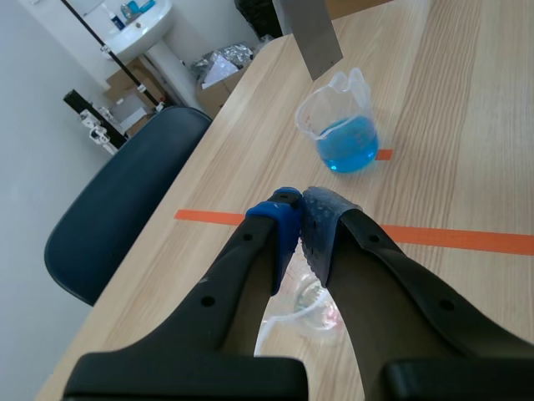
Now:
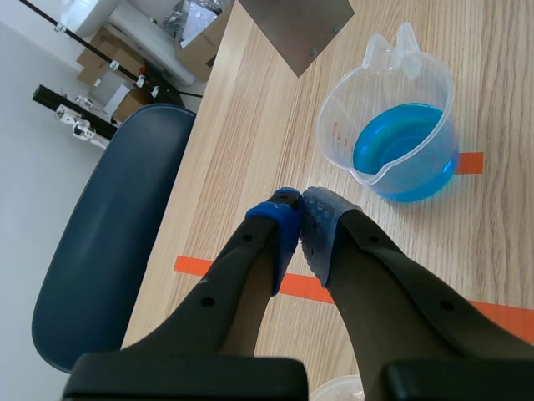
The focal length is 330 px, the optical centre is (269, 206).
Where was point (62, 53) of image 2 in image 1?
[95, 71]
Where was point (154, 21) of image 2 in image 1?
[183, 63]
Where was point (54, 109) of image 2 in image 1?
[79, 112]
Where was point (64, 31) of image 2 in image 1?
[108, 52]
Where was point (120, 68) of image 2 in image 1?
[146, 92]
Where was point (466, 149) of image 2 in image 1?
[384, 147]
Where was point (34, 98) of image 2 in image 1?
[65, 99]
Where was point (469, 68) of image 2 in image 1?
[396, 106]
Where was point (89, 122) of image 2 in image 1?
[106, 129]
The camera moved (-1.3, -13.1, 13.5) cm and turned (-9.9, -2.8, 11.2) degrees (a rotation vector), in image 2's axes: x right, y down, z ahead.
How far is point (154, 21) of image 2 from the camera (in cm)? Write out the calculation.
Match in image 1: (183, 63)
Lens distortion: small
Without the rotation = (183, 63) rotated by (9.9, 2.8, -11.2) degrees = (159, 12)
Disparity in y = 12 − 21 = -9 px, too small to triangulate
Depth by eye ≈ 213.0 cm
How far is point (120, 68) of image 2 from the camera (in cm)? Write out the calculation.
Match in image 1: (146, 92)
Lens distortion: small
Without the rotation = (146, 92) rotated by (9.9, 2.8, -11.2) degrees = (130, 54)
Disparity in y = 54 − 68 = -14 px
Pixels from centre = 54 − 206 = -152 px
Depth = (focal length × move down − pixels from centre × move ahead) ÷ disparity = (330 × (-13.1) − (-152) × 13.5) ÷ (-14) = (-4323 − (-2052)) ÷ (-14) = -2271 ÷ (-14) = 162.2 cm
